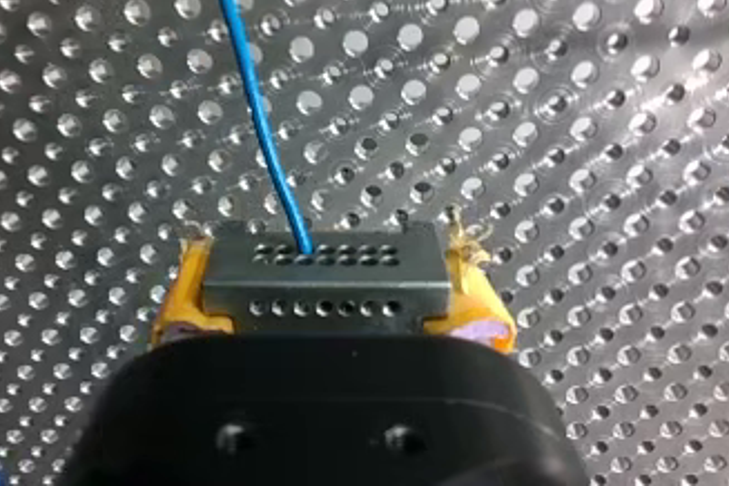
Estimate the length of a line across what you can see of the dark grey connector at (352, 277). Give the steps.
Real span ≈ 4.5 cm
Endpoints: (203, 277), (446, 277)
Span in pixels = 446 − 203 = 243 px
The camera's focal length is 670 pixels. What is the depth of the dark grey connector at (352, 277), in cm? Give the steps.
Distance from the camera = focal length × real span / span in pixels = 670 × 4.5 / 243 = 12.4 cm
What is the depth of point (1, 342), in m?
0.347
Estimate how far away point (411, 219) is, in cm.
29.0
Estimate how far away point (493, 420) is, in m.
0.078
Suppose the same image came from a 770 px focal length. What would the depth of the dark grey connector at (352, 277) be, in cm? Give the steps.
Distance from the camera = focal length × real span / span in pixels = 770 × 4.5 / 243 = 14.3 cm
